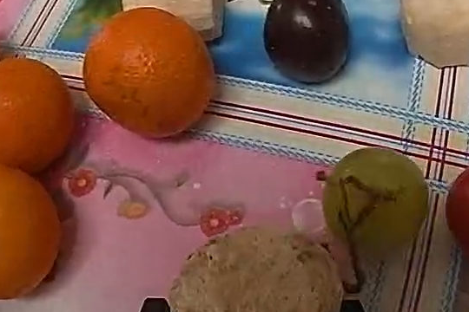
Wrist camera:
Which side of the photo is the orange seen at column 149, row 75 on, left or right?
left
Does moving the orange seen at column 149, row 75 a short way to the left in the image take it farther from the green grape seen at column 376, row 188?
yes
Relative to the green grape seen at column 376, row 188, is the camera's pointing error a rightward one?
no
